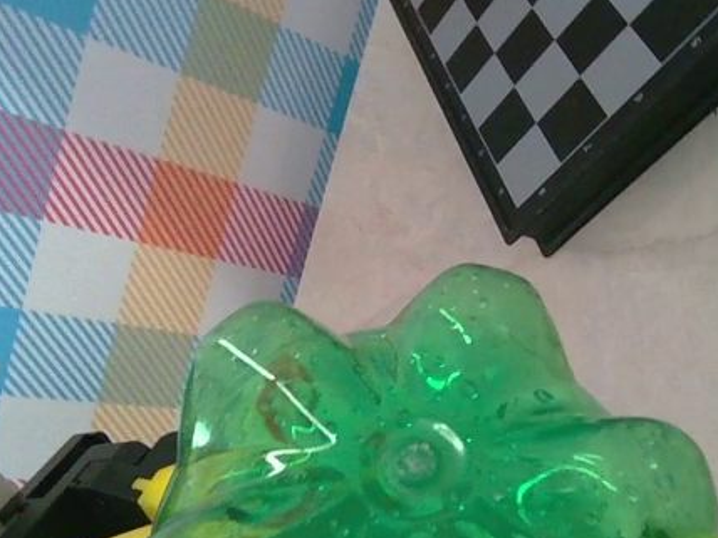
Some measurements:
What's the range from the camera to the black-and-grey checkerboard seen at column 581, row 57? Approx. 41.3 centimeters.
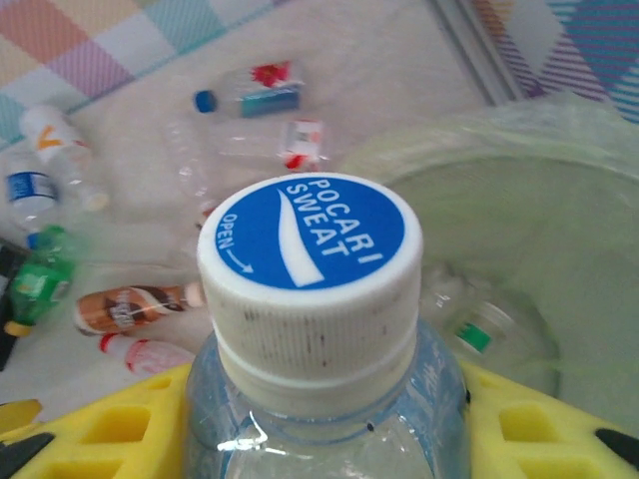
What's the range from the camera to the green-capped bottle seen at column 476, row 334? Approx. 40.0 centimeters.
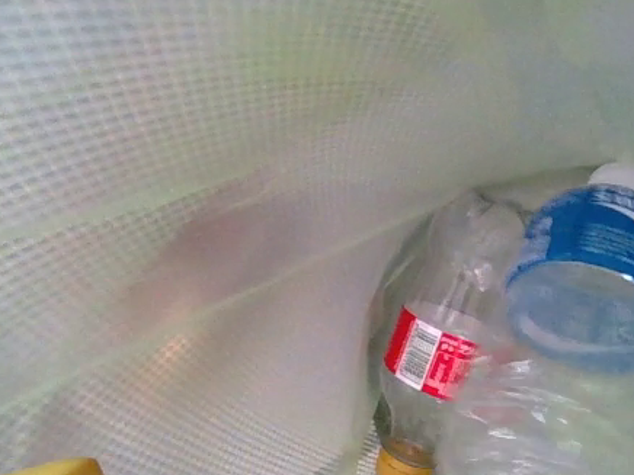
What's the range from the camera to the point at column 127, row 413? Approx. 17.6 centimeters.
